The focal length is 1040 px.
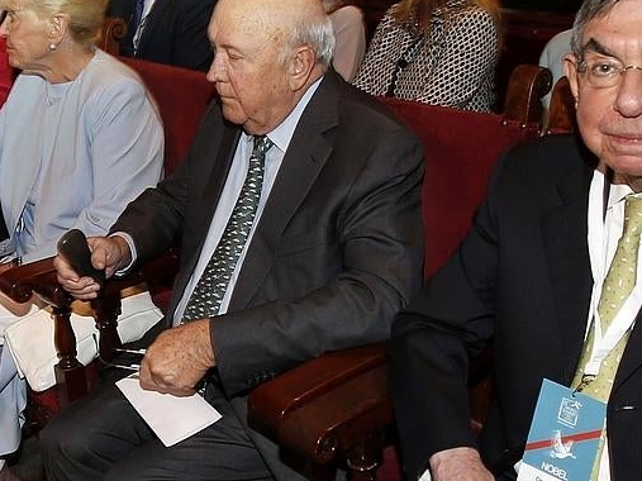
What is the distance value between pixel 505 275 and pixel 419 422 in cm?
26

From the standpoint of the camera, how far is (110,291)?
2273 millimetres

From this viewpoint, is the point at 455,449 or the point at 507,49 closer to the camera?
the point at 455,449

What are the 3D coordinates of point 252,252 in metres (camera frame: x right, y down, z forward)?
(-0.13, 0.02, 2.00)

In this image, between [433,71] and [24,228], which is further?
[433,71]

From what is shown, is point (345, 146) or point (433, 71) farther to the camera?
point (433, 71)

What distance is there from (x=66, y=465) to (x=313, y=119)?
0.84 metres

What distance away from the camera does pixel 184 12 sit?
161 inches

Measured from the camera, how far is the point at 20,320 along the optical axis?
2.36 metres

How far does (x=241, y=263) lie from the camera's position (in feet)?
6.68

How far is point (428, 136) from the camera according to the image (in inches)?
84.7

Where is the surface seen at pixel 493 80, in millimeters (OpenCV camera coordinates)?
(504, -474, 3169)

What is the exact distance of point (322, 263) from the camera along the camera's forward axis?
1.94m

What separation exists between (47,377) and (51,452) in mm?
320

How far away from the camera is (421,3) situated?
3.23m

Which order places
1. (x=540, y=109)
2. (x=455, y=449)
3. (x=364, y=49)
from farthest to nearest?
1. (x=364, y=49)
2. (x=540, y=109)
3. (x=455, y=449)

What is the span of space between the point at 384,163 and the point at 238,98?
1.04ft

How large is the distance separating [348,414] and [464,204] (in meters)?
0.64

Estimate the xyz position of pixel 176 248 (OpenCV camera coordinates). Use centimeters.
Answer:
(-35, 2, 248)

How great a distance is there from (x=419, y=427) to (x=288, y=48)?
778mm

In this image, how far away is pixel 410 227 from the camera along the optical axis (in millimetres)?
1939

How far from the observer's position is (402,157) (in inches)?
76.5

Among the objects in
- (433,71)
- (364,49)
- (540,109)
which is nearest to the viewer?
(540,109)
